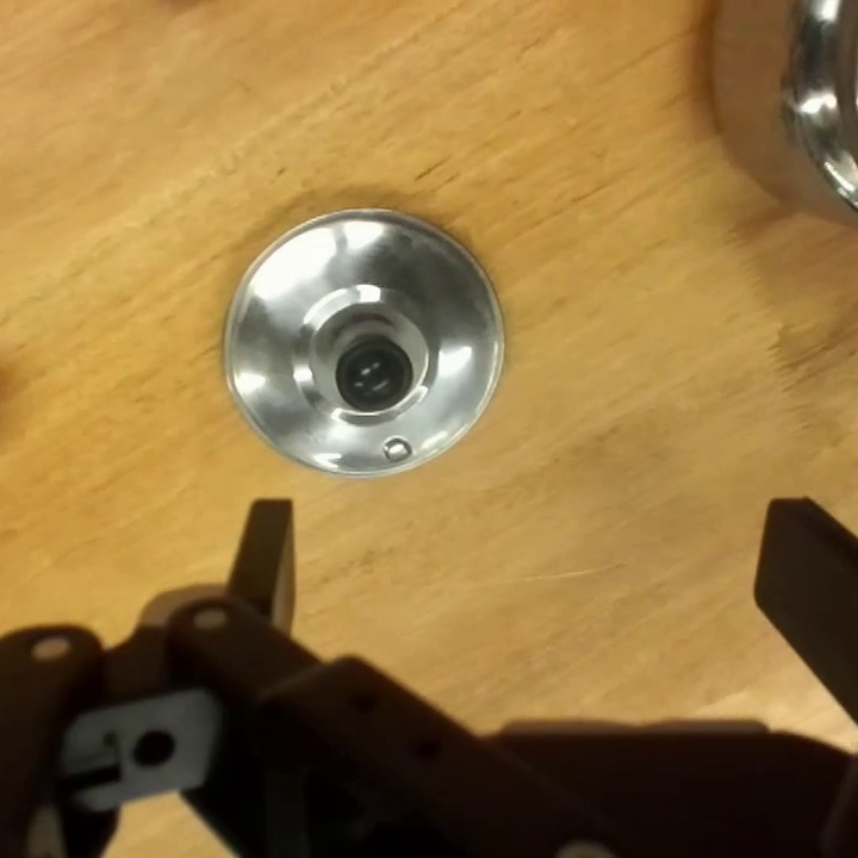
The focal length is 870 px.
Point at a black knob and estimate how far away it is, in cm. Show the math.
Location: (371, 365)
Endpoints: (336, 374), (412, 374)
Apparent span = 412 - 336 = 76 px
True span ≈ 2.4 cm
Distance from the camera = focal length * true span / apparent span = 870 * 2.4 / 76 = 27.5 cm
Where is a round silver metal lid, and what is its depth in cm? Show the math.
Location: (366, 311)
Endpoints: (236, 294), (492, 391)
Apparent span = sqrt((492 - 236)^2 + (391 - 294)^2) = 274 px
True span ≈ 9.4 cm
Distance from the camera = focal length * true span / apparent span = 870 * 9.4 / 274 = 29.8 cm
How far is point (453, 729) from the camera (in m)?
0.086
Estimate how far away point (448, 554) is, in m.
0.345
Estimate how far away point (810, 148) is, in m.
0.233
